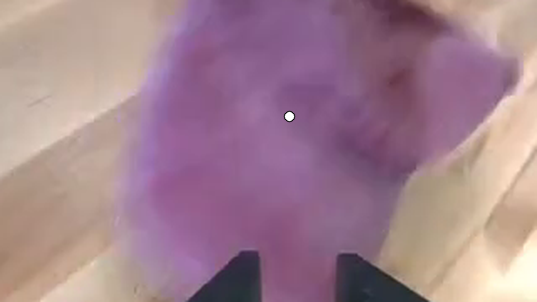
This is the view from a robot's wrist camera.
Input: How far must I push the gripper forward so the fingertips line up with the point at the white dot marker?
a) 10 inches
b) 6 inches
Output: b
